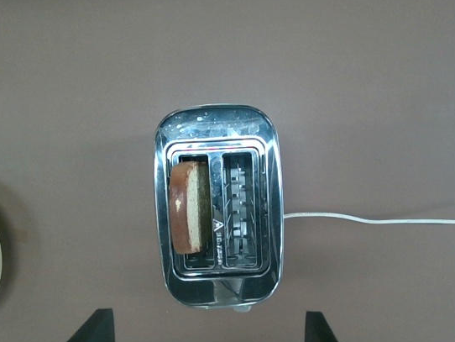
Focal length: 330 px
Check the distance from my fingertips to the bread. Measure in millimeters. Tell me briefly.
That's about 202 millimetres.

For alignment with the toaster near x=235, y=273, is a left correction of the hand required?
no

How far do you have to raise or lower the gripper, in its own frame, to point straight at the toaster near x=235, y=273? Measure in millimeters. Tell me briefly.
You'd move 58 millimetres down.

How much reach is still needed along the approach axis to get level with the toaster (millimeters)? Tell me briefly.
About 232 millimetres, forward only.

